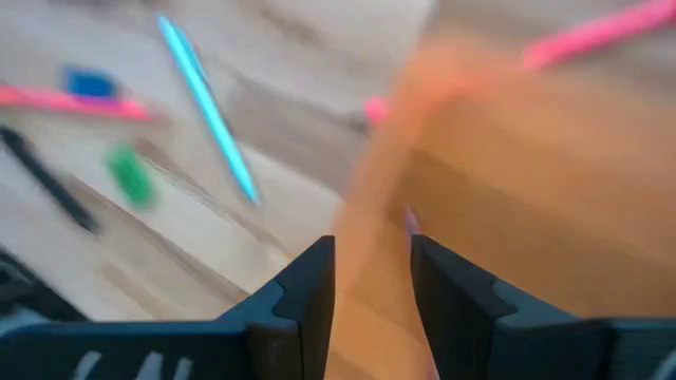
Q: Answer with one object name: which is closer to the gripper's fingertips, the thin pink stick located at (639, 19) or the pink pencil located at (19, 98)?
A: thin pink stick
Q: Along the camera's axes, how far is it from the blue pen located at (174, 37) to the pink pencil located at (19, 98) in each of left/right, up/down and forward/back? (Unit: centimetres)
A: left: 15, down: 3, forward: 4
